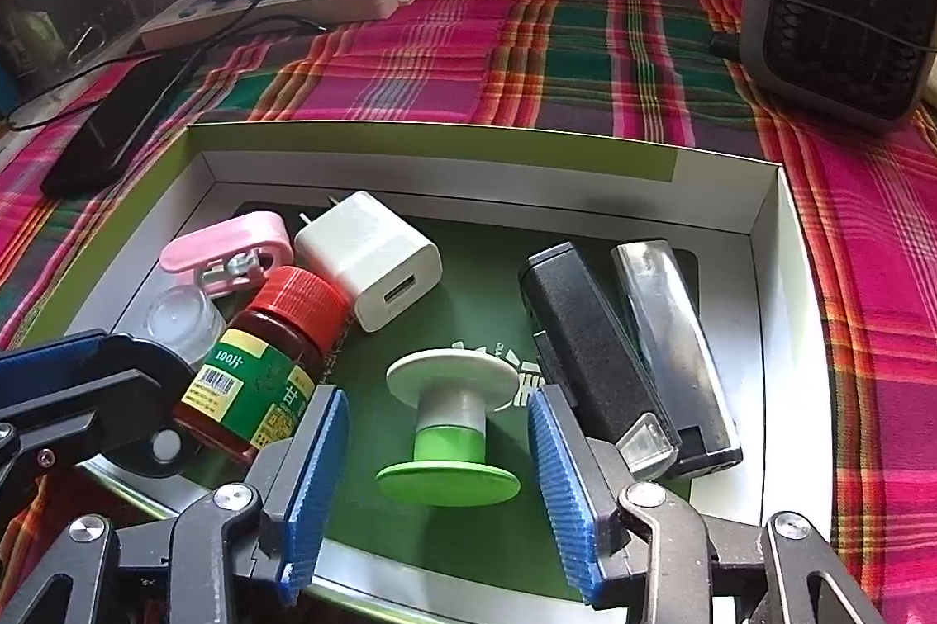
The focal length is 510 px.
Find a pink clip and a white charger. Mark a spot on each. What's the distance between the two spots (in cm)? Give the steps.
Pink clip: at (232, 255), depth ~ 16.4 cm
White charger: at (375, 258), depth ~ 15.3 cm
Gap across the image ~ 5.1 cm
Depth gap = 16.4 - 15.3 = 1.1 cm
Distance = sqrt(gap across the image**2 + depth gap**2) = sqrt(5.1**2 + 1.1**2) = 5.2 cm
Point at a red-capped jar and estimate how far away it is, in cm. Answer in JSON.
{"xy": [246, 400], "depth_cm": 11.9}
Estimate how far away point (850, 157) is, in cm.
18.9
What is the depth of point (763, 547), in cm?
6.2
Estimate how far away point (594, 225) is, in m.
0.17
